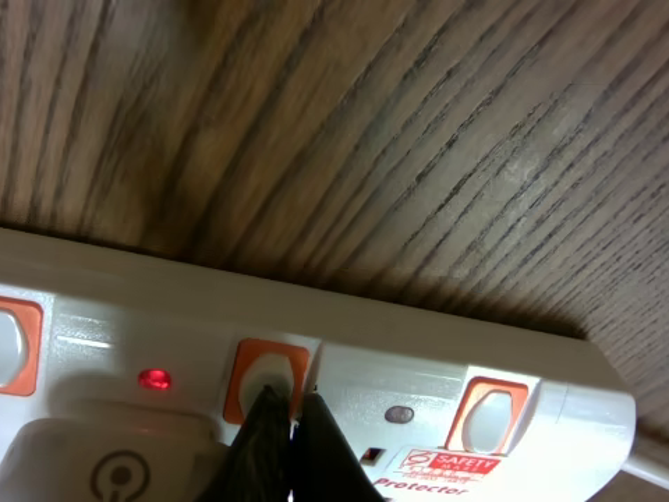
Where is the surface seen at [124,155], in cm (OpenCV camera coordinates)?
(-4.2, -1.9, 8.8)

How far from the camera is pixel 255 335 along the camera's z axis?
0.095 meters

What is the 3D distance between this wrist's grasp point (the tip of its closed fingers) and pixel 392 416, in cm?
2.5

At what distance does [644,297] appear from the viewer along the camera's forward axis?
127 mm

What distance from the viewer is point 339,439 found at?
2.82 inches

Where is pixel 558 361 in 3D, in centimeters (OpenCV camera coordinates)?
(5.6, 2.8, 11.8)

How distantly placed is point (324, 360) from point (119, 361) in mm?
43

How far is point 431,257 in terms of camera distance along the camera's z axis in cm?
11.1

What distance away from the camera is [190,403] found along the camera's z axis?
9.6 centimetres

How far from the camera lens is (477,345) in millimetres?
113

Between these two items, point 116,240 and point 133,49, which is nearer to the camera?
point 133,49

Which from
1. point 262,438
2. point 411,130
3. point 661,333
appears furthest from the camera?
point 661,333

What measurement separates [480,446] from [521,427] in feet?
0.037

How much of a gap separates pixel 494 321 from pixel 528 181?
0.042m

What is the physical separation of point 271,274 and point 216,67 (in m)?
0.049

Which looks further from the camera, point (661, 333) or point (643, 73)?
point (661, 333)

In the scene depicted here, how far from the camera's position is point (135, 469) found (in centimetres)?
7.6

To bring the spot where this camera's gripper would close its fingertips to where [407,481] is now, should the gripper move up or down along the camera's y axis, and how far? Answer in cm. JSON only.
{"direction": "down", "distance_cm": 2.7}

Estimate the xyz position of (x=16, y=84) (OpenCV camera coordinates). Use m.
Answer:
(-0.058, -0.030, 0.078)

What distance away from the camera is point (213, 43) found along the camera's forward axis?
0.255 feet

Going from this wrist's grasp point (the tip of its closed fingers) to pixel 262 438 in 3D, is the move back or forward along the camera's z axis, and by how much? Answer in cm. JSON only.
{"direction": "back", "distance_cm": 2.4}

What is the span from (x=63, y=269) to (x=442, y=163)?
0.268 feet

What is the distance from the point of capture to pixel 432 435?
11.1 centimetres

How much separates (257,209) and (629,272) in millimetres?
95

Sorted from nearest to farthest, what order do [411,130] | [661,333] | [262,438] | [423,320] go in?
[262,438]
[411,130]
[423,320]
[661,333]

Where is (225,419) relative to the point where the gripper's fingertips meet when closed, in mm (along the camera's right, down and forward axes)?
(-17, 3, 5)
